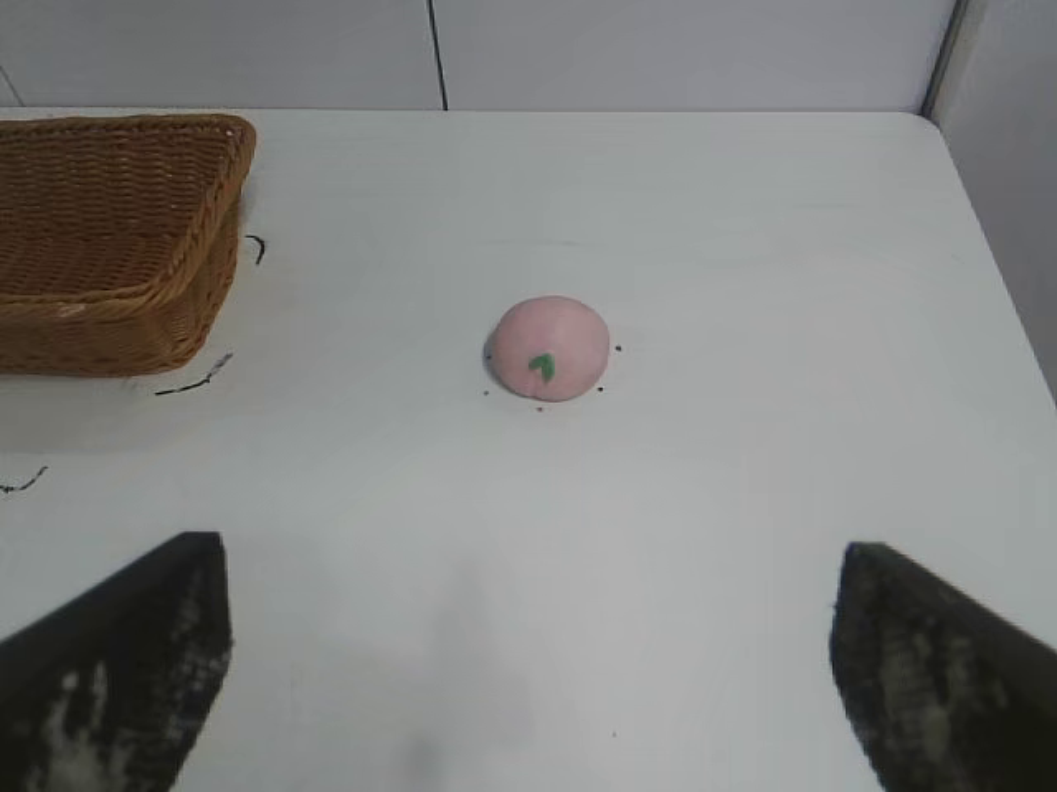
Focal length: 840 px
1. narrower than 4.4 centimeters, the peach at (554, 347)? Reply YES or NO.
NO
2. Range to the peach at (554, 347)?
~46.1 centimeters
